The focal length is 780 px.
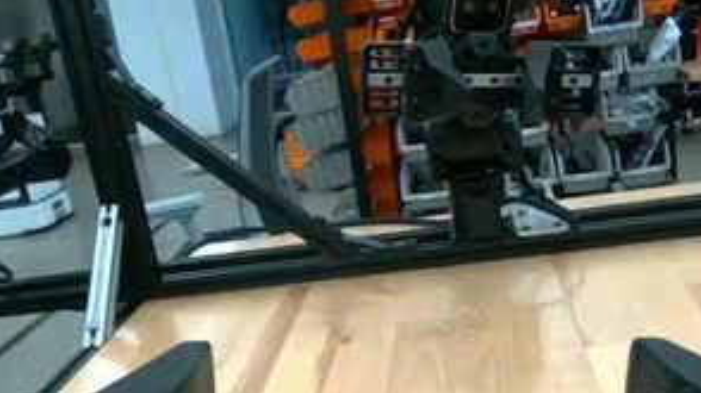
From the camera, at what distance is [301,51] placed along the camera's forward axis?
294.6 cm

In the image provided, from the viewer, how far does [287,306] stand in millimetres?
732

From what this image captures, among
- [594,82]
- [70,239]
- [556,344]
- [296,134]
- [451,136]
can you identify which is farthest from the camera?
[70,239]

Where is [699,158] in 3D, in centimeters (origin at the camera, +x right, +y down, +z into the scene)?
(159.6, -17.2, 354.4)

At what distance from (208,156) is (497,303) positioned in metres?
0.322

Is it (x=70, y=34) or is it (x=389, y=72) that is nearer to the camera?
(x=389, y=72)

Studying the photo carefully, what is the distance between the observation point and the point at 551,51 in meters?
0.592

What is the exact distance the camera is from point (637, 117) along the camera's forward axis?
232.7 cm

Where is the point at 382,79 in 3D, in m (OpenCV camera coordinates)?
(0.025, -0.089, 0.602)

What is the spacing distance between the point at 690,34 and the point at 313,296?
2199mm

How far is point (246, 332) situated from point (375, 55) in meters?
0.267

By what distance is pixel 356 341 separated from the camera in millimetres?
625

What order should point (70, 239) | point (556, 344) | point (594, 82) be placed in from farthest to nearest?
point (70, 239), point (594, 82), point (556, 344)

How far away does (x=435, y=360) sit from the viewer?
1.866 ft

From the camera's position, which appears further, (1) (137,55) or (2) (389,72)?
(1) (137,55)

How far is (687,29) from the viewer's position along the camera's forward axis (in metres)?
2.476

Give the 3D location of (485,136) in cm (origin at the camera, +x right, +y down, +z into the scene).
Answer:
(12.7, -5.6, 73.5)

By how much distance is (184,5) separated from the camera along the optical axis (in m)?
5.030

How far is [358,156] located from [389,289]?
214.4 cm

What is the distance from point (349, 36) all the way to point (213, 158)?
2126 millimetres

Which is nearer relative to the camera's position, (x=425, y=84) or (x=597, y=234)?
(x=425, y=84)

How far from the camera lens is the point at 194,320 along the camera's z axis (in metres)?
0.731

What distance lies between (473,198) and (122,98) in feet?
1.183
